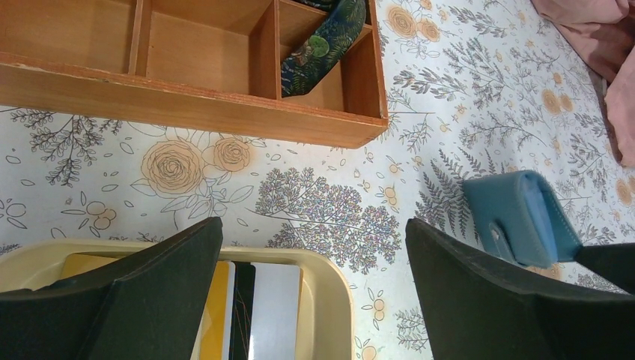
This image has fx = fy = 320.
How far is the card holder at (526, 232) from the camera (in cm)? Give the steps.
Real span ≈ 7.1 cm
Edge pixels: (508, 173), (538, 266)
Apparent span = √((538 − 508)² + (266 − 173)²) = 98 px
Distance from the camera = focal length × real span / apparent span = 320 × 7.1 / 98 = 23.2 cm
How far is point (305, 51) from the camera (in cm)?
24.4
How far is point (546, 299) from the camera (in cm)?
6.0
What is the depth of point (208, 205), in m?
0.221
